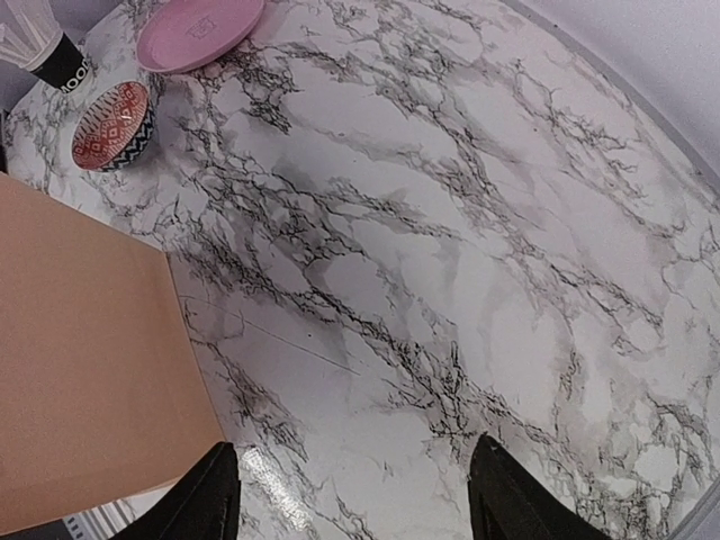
Depth of the point at 311,504 from the viewer? Roughly is fine. Its depth is about 28 centimeters.
Quick one: the point at 196,215 nearer the lens than the point at 511,300? Yes or no? no
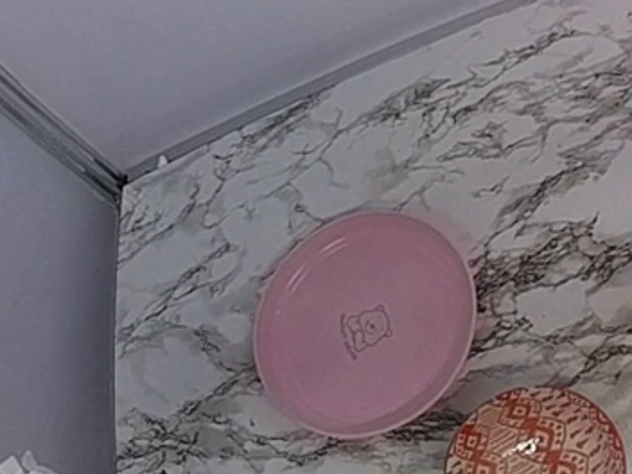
Depth of the point at 227,49 from the viewer? Roughly is fine. Its depth is about 67 centimeters.
Quick one: the point at 203,108 nearer the lens than the point at 539,137? Yes or no? no
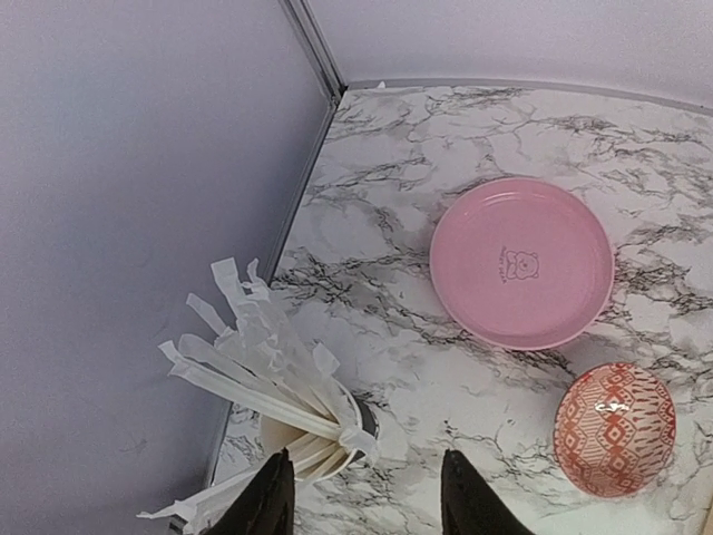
Depth of the point at 285,285 from the viewer? Roughly is fine. Its depth is about 47 centimeters.
Quick one: the point at 501,472 nearer the lens than the point at 261,48? Yes or no? yes
